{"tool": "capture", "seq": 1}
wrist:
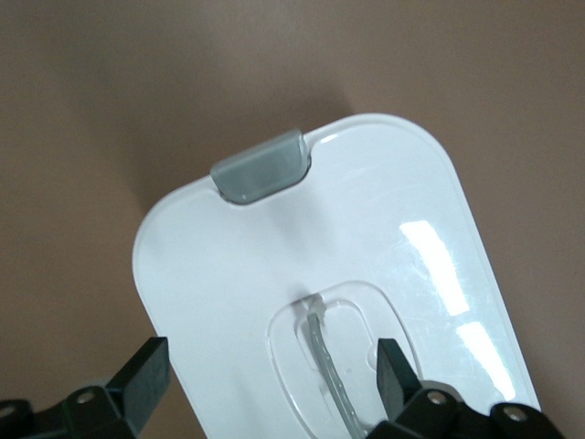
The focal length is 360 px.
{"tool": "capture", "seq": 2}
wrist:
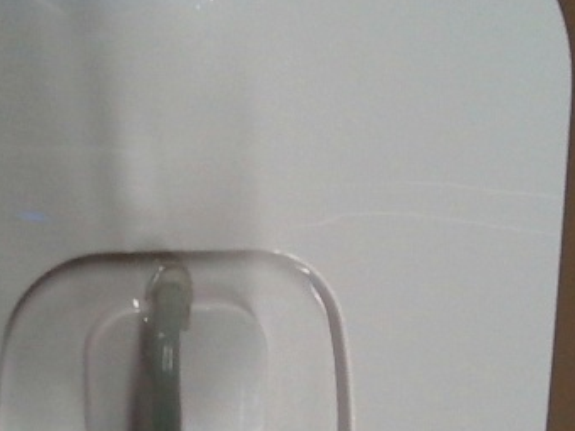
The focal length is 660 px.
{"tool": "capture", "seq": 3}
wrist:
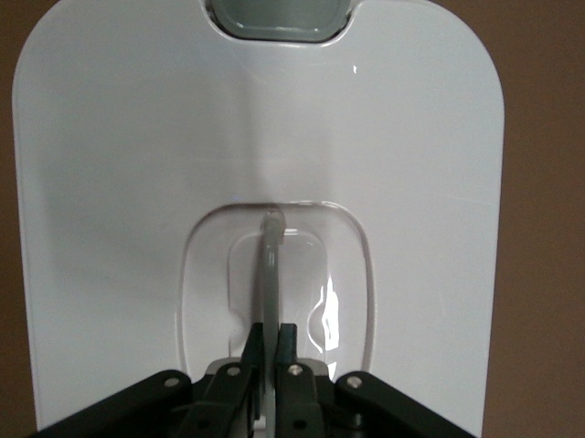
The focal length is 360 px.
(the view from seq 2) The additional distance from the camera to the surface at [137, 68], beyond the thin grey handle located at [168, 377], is 1.1in.
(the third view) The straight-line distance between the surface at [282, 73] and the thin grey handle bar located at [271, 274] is 4.0in.
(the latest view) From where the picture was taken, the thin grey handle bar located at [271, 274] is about 6.6in away.
